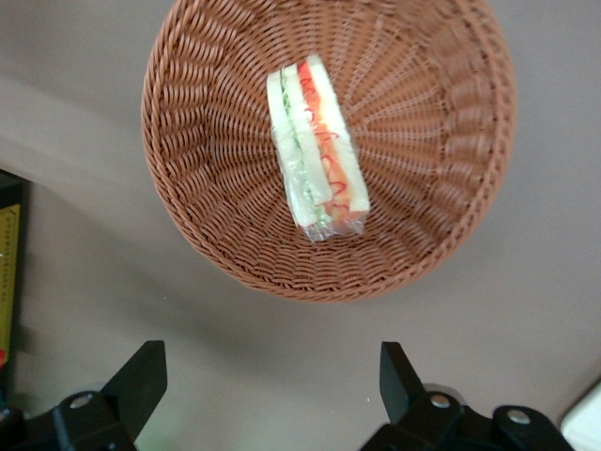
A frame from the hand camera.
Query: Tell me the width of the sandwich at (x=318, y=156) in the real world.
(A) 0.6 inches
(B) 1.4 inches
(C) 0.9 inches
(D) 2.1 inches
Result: (D) 2.1 inches
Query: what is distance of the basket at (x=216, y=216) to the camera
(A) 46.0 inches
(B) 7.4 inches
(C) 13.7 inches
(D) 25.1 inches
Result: (C) 13.7 inches
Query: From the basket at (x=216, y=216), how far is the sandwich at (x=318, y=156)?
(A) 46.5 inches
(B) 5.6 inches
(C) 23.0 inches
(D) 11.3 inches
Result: (B) 5.6 inches
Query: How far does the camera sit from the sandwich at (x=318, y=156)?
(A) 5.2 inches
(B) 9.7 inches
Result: (B) 9.7 inches
